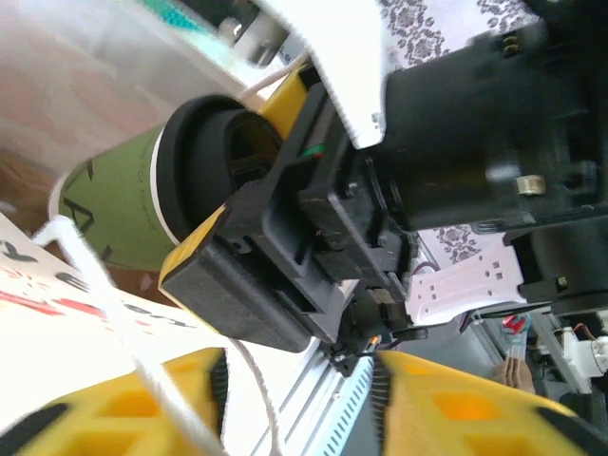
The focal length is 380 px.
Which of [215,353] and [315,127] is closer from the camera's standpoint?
[215,353]

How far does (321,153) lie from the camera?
0.342 feet

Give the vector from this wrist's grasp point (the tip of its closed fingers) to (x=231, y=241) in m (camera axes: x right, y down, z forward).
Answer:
(-0.020, -0.031, 0.013)

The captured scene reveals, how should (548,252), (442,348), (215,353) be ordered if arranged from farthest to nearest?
(442,348), (548,252), (215,353)

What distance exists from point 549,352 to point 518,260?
3.752ft

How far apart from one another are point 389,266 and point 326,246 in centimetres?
2.5

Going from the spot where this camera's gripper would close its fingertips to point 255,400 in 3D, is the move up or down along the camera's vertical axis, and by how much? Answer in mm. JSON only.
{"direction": "down", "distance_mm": 169}

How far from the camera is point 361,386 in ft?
1.88

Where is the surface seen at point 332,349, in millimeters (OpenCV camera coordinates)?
(52, 173, 549)

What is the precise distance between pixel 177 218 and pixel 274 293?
0.05 meters

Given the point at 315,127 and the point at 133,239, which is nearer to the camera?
the point at 315,127

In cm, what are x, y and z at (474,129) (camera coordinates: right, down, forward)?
(4.7, -2.7, 9.9)

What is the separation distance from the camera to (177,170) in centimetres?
14.5

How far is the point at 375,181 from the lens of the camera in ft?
0.38

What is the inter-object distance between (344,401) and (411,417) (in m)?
0.52

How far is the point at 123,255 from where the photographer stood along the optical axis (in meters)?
0.18

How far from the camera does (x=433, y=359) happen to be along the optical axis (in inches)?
28.69

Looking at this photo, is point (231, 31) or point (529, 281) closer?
point (231, 31)

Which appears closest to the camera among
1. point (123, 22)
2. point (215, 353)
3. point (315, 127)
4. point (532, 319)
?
point (215, 353)

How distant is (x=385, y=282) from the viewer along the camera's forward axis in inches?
4.62

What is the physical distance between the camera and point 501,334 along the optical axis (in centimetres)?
96.7

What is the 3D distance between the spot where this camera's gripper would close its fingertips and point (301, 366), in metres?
0.44

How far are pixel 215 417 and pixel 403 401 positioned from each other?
0.04m

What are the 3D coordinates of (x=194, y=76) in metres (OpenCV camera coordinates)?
(-0.062, -0.093, 0.223)

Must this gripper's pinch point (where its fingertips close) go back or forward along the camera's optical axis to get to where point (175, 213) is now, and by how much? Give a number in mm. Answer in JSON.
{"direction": "forward", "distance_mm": 50}

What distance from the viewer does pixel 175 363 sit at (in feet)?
0.27

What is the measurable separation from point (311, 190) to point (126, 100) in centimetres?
21.8
